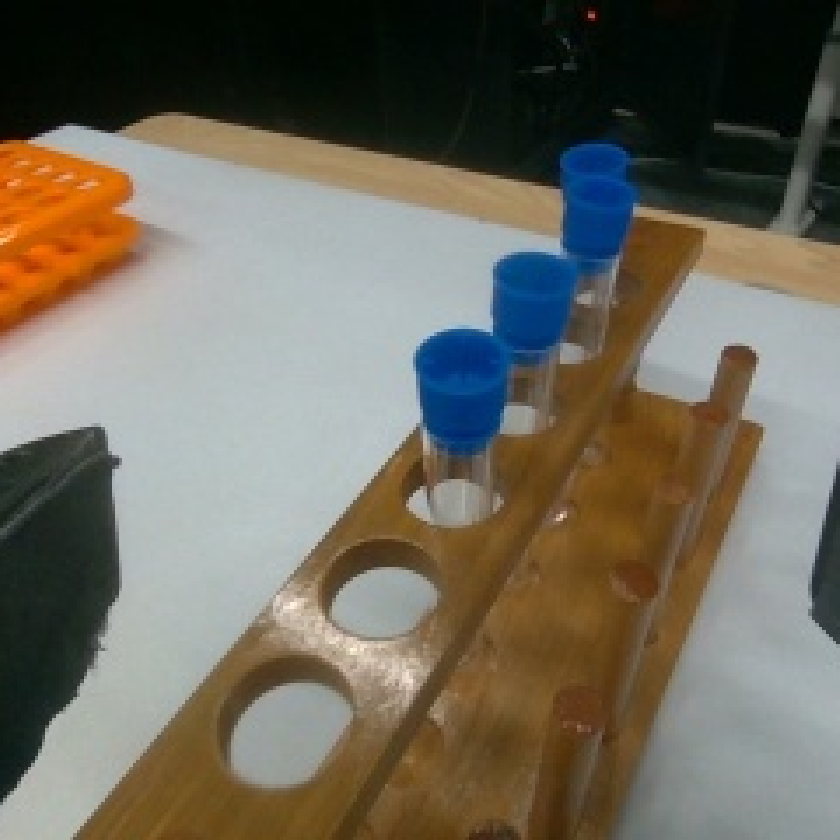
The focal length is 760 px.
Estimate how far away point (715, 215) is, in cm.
171.3
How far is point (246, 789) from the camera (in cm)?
11.7
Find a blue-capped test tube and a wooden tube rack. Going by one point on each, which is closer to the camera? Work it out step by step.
Blue-capped test tube: pixel (463, 358), depth ≈ 13.2 cm
Wooden tube rack: pixel (474, 754), depth ≈ 19.0 cm
Comparison: 13.2 < 19.0
Closer to the camera: blue-capped test tube
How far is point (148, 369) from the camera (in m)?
0.354
